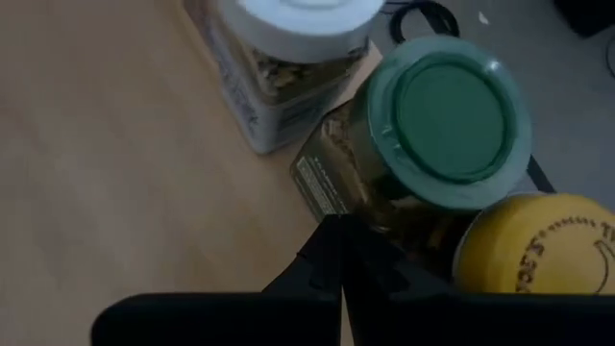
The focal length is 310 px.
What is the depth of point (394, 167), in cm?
6.9
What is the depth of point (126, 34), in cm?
16.6
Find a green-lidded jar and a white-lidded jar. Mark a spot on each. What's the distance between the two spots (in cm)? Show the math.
Green-lidded jar: at (436, 131), depth ≈ 6.8 cm
White-lidded jar: at (306, 32), depth ≈ 7.1 cm
Difference across the image ≈ 3.6 cm
Depth difference = 7.1 − 6.8 = 0.3 cm
Total distance = √(difference across the image² + depth difference²) = √(3.6² + 0.3²) = 3.6 cm
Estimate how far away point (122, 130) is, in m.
0.157
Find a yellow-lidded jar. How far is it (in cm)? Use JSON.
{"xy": [536, 248], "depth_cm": 6.9}
